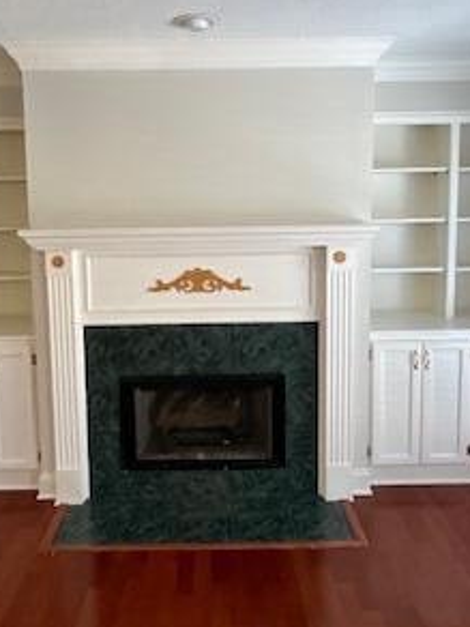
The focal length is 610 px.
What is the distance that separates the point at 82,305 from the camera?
3418 mm

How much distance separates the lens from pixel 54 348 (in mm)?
3428

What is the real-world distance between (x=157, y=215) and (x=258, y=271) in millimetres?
663

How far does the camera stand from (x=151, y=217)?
136 inches

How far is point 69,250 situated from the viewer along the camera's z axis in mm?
3300

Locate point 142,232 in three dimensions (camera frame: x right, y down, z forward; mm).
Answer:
(-507, -448, 3256)

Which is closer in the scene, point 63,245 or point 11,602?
point 11,602

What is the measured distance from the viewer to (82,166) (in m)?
3.39

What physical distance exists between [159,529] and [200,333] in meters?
1.07

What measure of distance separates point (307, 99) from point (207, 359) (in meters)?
1.59

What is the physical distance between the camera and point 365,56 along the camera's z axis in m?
3.32

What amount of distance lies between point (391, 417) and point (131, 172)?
2.12 m

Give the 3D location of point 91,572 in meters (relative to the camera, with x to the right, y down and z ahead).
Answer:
(-0.70, 1.23, 3.01)

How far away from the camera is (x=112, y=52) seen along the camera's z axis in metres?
3.20

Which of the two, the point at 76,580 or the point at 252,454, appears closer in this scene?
the point at 76,580

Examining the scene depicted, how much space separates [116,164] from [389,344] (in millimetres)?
1914

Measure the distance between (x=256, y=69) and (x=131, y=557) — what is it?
2674 mm

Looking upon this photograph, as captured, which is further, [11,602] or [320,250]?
[320,250]

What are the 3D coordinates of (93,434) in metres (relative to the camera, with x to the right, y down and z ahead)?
(-0.84, 0.69, 3.60)

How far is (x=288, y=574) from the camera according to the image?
3.00m

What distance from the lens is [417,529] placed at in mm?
3403
